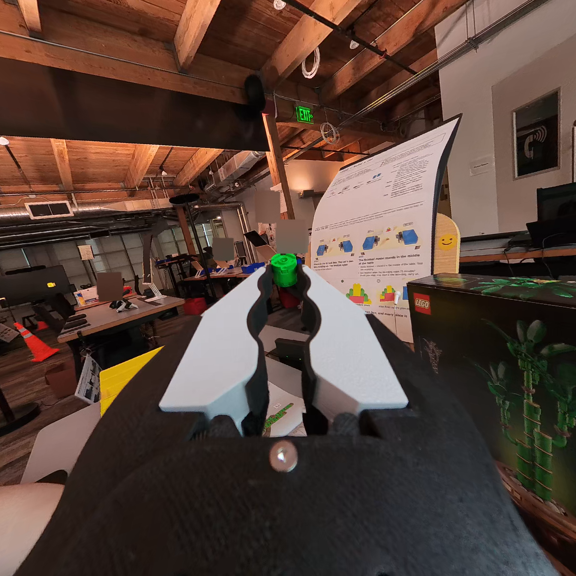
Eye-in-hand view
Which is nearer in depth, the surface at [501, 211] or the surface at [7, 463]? surface at [7, 463]
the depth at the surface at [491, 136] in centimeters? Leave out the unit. 331
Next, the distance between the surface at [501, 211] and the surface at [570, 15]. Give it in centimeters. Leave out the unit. 199
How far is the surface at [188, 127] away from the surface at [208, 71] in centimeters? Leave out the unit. 83
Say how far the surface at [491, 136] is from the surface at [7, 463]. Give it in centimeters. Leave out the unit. 601
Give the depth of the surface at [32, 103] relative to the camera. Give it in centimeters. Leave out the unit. 207
